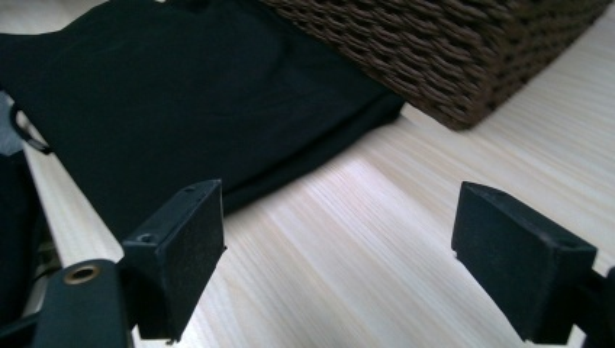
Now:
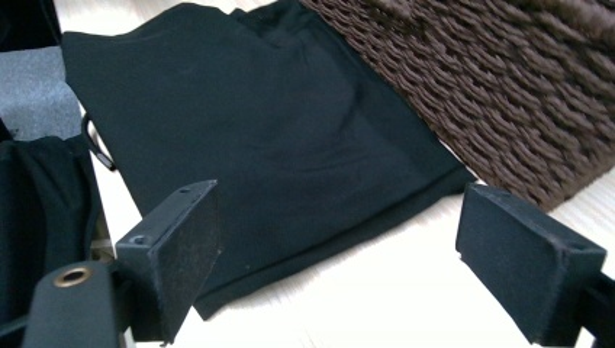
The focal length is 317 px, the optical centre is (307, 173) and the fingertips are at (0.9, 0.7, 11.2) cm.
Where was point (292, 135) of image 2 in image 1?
[221, 86]
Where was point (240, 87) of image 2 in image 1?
[167, 53]
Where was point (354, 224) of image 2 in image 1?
[291, 153]
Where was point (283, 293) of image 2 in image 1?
[229, 234]
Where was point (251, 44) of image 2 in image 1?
[178, 18]
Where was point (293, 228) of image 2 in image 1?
[229, 165]
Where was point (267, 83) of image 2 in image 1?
[194, 46]
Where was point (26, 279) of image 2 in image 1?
out of view
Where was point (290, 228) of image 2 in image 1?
[226, 166]
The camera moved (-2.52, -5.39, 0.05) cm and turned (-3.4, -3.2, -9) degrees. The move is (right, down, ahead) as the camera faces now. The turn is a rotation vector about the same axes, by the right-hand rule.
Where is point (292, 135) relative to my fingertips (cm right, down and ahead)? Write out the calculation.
Match in image 1: (221, 86)
Lens distortion: small
Corrected for the turn = (221, 86) rotated by (3.4, 3.2, 9) degrees = (254, 56)
Parallax in y = 56 - 135 = -79 px
Pixels from centre = 56 - 173 = -117 px
Depth = (focal length × move down - pixels from centre × move ahead) / parallax = (317 × (-5.39) - (-117) × 0.05) / (-79) = (-1708.63 - (-5.85)) / (-79) = -1702.78 / (-79) = 21.6 cm
Right of the camera = (x - centre x) × depth / focal length = (292 - 307) × 21.6 / 317 = -1.0 cm
Down from the camera = (y - centre y) × depth / focal length = (135 - 173) × 21.6 / 317 = -2.6 cm
Offset = (right, down, depth) - fingertips = (-1.0, -2.6, 21.6) - (0.9, 0.7, 11.2) = (-1.9, -3.3, 10.4) cm
Between the fingers? no
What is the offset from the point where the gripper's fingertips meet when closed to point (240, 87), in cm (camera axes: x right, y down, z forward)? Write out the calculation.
Match in image 1: (167, 53)
Lens distortion: small
Corrected for the turn = (167, 53) rotated by (3.4, 3.2, 9) degrees = (206, 14)
Parallax in y = 14 - 87 = -73 px
Pixels from centre = 14 - 173 = -159 px
Depth = (focal length × move down - pixels from centre × move ahead) / parallax = (317 × (-5.39) - (-159) × 0.05) / (-73) = (-1708.63 - (-7.95)) / (-73) = -1700.68 / (-73) = 23.3 cm
Right of the camera = (x - centre x) × depth / focal length = (240 - 307) × 23.3 / 317 = -4.9 cm
Down from the camera = (y - centre y) × depth / focal length = (87 - 173) × 23.3 / 317 = -6.3 cm
Offset = (right, down, depth) - fingertips = (-4.9, -6.3, 23.3) - (0.9, 0.7, 11.2) = (-5.8, -7.0, 12.1) cm
Between the fingers? no
